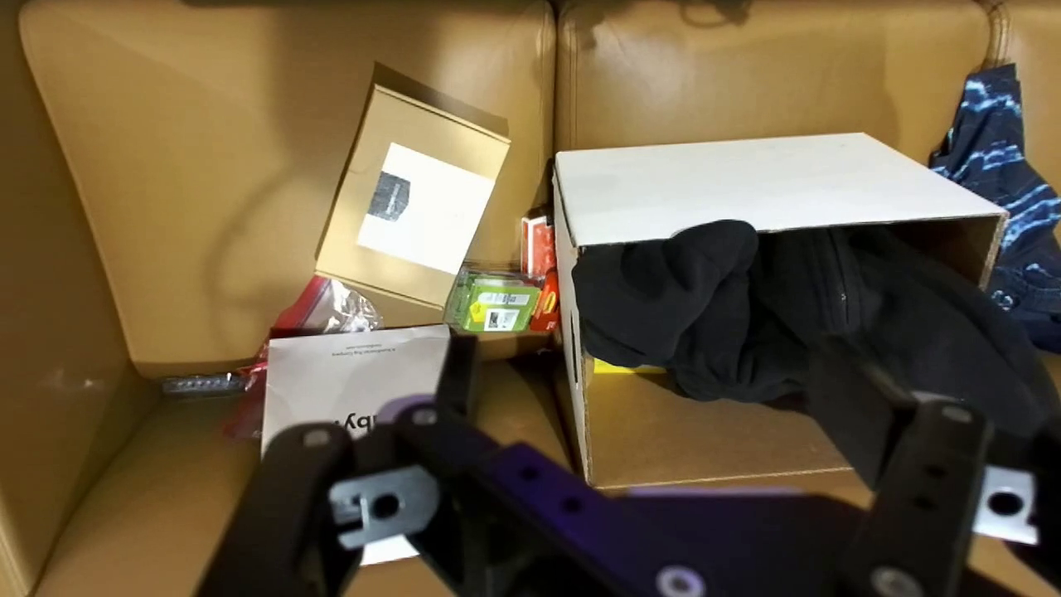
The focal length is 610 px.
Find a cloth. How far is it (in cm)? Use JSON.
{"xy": [713, 303], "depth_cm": 57.8}
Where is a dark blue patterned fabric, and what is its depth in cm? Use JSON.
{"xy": [978, 158], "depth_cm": 83.3}
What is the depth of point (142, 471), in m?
0.718
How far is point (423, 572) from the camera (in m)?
0.625
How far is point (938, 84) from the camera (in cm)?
80.4
